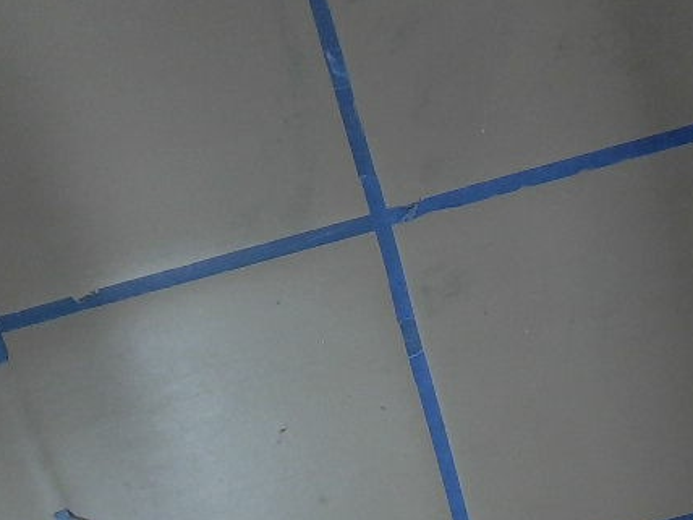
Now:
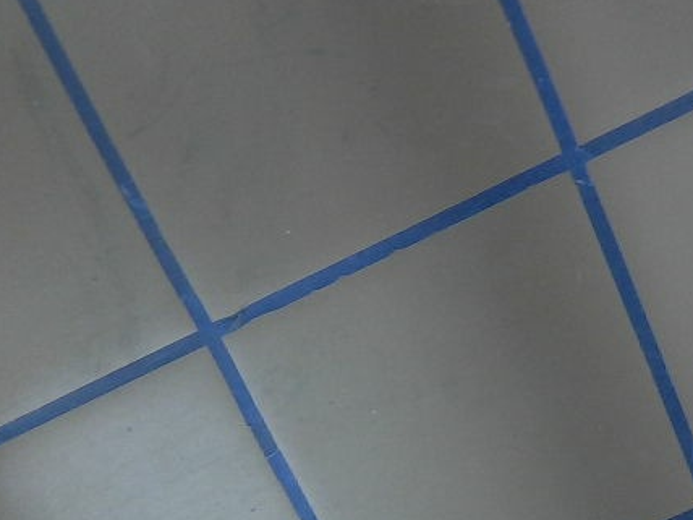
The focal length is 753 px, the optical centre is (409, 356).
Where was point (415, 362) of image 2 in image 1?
[577, 286]
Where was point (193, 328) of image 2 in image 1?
[366, 210]
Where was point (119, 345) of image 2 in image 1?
[287, 215]
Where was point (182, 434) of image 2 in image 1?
[329, 318]
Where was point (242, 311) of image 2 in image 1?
[418, 203]
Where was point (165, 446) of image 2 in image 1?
[310, 327]
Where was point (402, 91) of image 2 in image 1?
[626, 10]
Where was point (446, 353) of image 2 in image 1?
[609, 283]
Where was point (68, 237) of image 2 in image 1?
[262, 94]
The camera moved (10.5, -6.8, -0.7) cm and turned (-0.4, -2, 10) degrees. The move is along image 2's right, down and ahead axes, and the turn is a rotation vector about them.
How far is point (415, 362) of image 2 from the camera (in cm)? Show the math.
Same point in image 1: (577, 286)
Lens distortion: small
With the camera's turn undone = (577, 286) rotated by (0.4, 2, -10) degrees = (589, 249)
Disparity in x = 589 - 415 = 174 px
Pixels from centre = 589 - 409 = 180 px
Depth = (focal length * move right - pixels from centre * move ahead) / disparity = (753 * 10.5 - 180 * (-0.7)) / 174 = (7906.5 - (-126)) / 174 = 8032.5 / 174 = 46.2 cm
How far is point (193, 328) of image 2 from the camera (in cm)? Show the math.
Same point in image 1: (366, 210)
Lens distortion: small
With the camera's turn undone = (366, 210) rotated by (0.4, 2, -10) degrees = (367, 212)
Disparity in x = 367 - 193 = 174 px
Pixels from centre = 367 - 409 = -42 px
Depth = (focal length * move right - pixels from centre * move ahead) / disparity = (753 * 10.5 - (-42) * (-0.7)) / 174 = (7906.5 - 29.4) / 174 = 7877.1 / 174 = 45.3 cm
